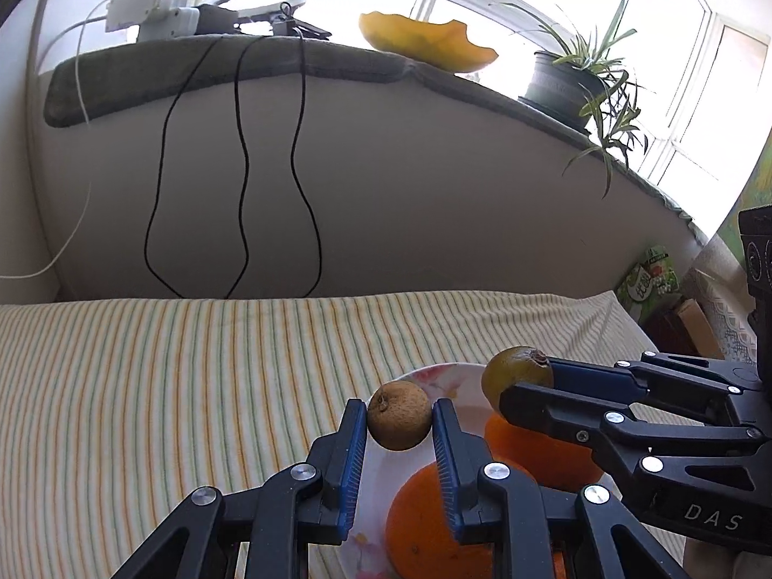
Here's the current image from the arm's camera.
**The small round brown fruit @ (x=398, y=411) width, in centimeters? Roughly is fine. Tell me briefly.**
Close to 2cm.

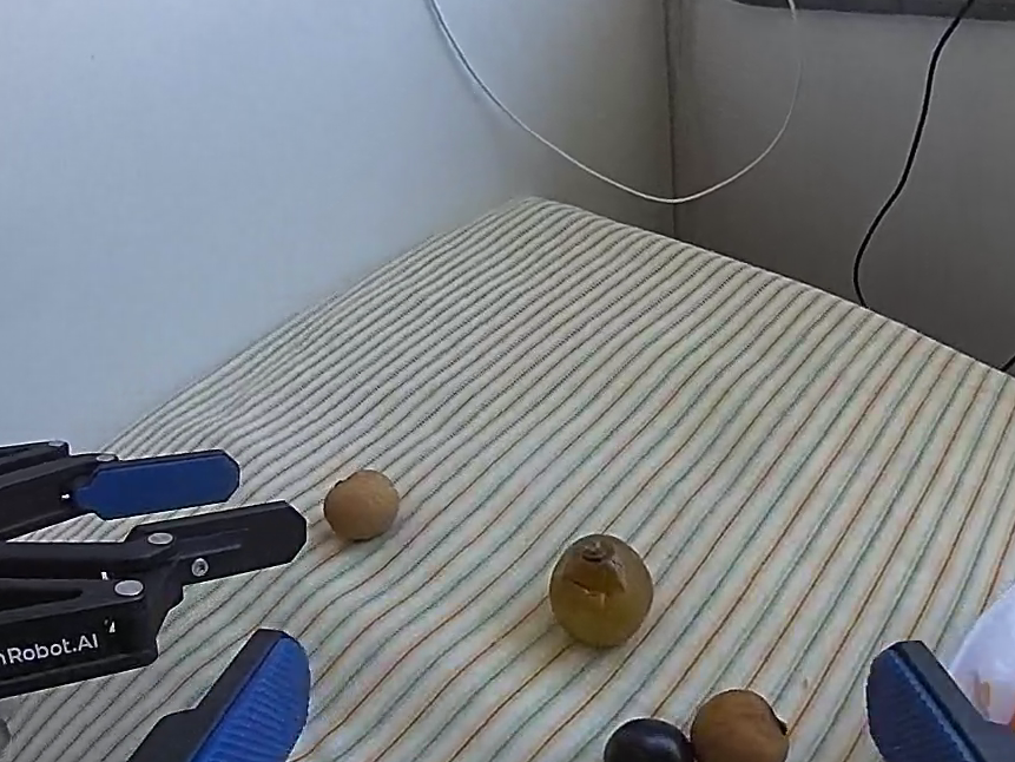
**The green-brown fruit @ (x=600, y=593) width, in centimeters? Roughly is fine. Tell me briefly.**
Close to 3cm.

